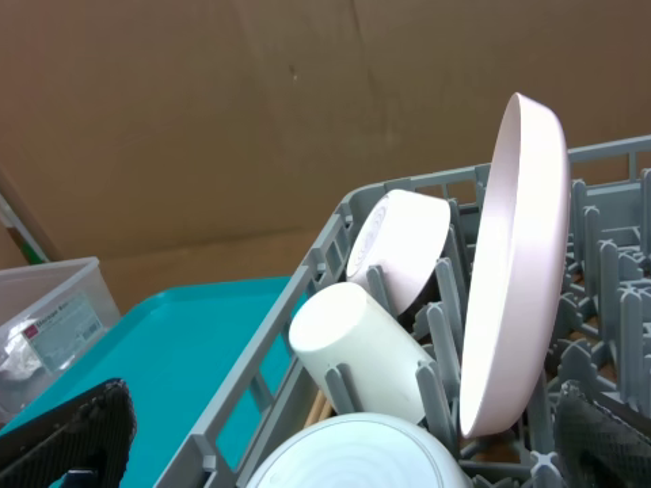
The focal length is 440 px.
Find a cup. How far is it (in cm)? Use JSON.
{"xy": [343, 332], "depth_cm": 25.4}
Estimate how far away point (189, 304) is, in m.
0.58
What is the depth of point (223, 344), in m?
0.47
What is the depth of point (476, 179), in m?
0.43
